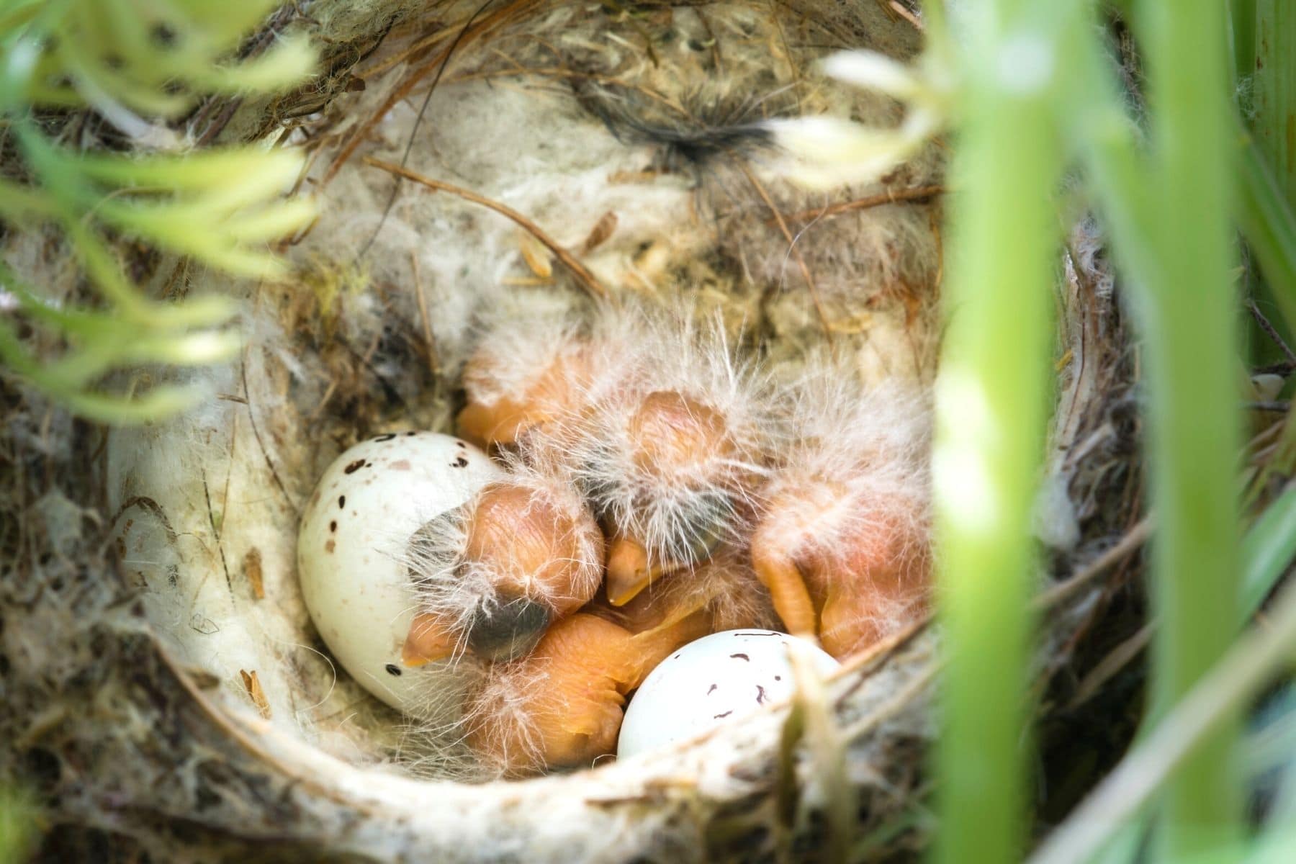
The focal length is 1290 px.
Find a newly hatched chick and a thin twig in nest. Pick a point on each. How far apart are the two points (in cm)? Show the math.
Newly hatched chick: pixel (604, 667), depth: about 7.4 cm
Thin twig in nest: pixel (510, 212), depth: about 9.0 cm
Offset in the image plane: about 3.0 cm
Depth offset = 9.0 - 7.4 = 1.6 cm
Straight-line distance = sqrt(offset in the image plane^2 + depth offset^2) = sqrt(3.0^2 + 1.6^2) = 3.4 cm
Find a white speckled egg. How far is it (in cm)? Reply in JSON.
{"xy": [375, 548], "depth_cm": 7.4}
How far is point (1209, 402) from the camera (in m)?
0.043
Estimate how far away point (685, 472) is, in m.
0.078
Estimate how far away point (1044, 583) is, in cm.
5.6
